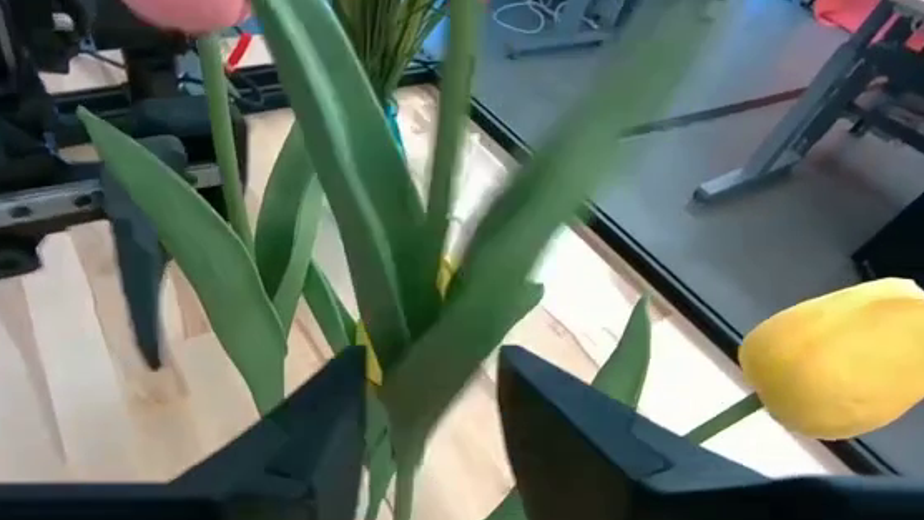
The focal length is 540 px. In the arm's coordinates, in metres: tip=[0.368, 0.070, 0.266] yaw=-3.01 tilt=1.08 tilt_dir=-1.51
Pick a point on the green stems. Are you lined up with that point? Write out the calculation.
Green stems: pixel (396, 260)
Where the gripper would land if lowered vertically: (431, 406)
Offset right in the image ≈ -0.012 m
Offset up in the image ≈ 0.019 m
Image right, in the arm's axes = (cos(yaw), sin(yaw)) = (cos(-3.01), sin(-3.01)) = (-0.991, -0.131)
Image up, in the arm's axes = (-sin(yaw), cos(yaw)) = (0.131, -0.991)
Move = offset right × image right + offset up × image up = -0.012 × (-0.991, -0.131) + 0.019 × (0.131, -0.991) = (0.014, -0.017) m
Target = tip + move = (0.368, 0.070) + (0.014, -0.017) = (0.382, 0.053) m
Length of the move = √(0.014² + (-0.017)²) = 0.022 m
Lined up (within 0.02 m)? 0.022 ≥ 0.02, so no
